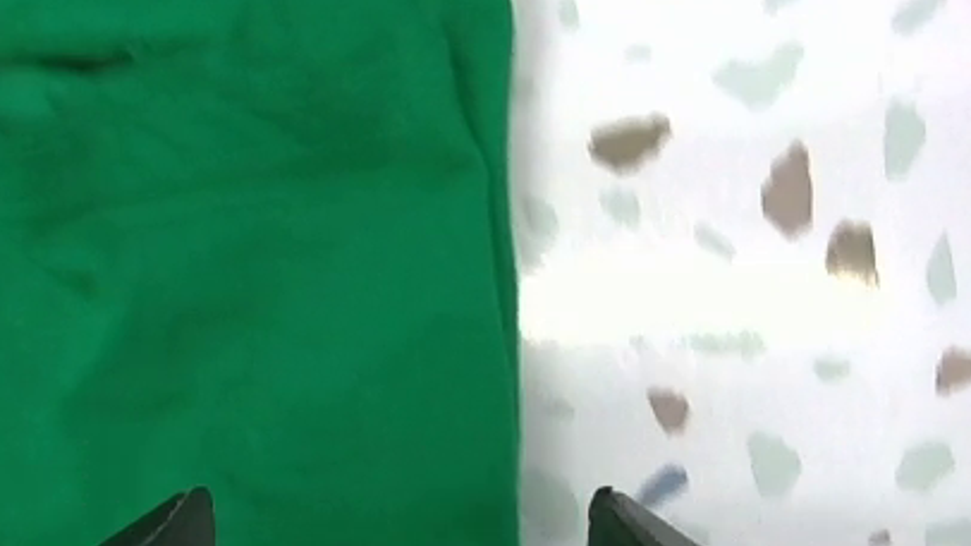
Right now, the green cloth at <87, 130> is 13.7 cm from the gripper tips.
